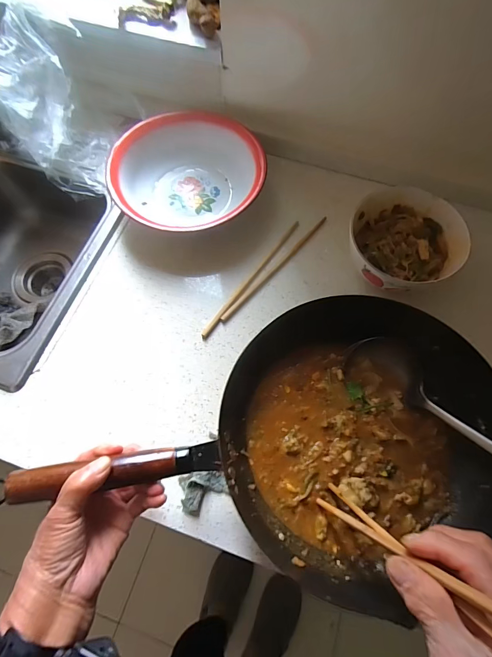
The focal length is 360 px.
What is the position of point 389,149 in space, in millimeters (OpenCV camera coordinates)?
(241, -301, 609)

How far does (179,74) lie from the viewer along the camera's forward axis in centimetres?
55.7

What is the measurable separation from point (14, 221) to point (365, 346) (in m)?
0.682

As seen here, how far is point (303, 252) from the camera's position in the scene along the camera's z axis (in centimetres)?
55.2

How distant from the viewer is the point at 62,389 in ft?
1.575

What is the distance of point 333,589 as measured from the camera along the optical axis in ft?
1.099

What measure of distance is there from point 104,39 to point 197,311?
1.402 ft

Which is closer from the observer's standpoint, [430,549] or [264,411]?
[430,549]

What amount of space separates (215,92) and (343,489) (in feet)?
1.923

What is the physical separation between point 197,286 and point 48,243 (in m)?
0.405

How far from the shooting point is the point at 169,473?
351 millimetres

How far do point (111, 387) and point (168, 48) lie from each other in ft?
1.629

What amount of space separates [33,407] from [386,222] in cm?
54.4

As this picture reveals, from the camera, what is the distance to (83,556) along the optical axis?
314mm

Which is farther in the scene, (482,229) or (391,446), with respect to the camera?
(482,229)

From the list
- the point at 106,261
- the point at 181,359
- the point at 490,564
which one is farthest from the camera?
the point at 106,261

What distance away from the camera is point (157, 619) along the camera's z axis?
3.588ft

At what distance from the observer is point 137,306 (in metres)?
0.520

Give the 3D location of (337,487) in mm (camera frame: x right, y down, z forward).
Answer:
(101, 175, 399)

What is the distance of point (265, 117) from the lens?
1.991 feet

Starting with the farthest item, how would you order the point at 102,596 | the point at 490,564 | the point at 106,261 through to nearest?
the point at 102,596, the point at 106,261, the point at 490,564

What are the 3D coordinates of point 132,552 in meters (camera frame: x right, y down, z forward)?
(-0.340, 0.672, 1.091)
